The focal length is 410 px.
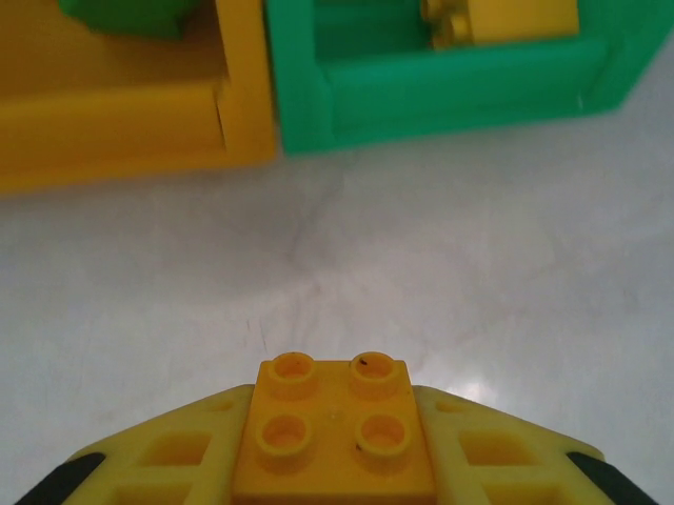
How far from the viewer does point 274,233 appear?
16.4 centimetres

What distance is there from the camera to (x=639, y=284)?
0.606 ft

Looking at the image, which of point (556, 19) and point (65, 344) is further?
point (65, 344)

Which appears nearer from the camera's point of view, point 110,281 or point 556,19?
point 556,19

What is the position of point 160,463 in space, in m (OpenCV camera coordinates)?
(-0.029, 0.036, 0.071)

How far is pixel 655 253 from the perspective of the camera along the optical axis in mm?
185

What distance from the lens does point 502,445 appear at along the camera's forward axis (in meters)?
0.070

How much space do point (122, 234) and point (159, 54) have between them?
2.68 inches

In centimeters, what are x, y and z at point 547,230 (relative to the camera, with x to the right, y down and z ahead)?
(9.3, -1.0, 17.8)

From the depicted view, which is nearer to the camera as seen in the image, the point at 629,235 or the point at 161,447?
the point at 161,447

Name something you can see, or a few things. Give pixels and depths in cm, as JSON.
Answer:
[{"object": "green bin", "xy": [452, 88], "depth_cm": 12.6}]

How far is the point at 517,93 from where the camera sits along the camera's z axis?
5.22 inches

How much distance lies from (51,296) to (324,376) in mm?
128

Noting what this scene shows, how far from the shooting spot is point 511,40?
0.442 feet

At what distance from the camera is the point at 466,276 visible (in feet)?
0.574

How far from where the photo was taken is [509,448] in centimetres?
7.0

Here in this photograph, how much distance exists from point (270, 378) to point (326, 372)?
0.012 m
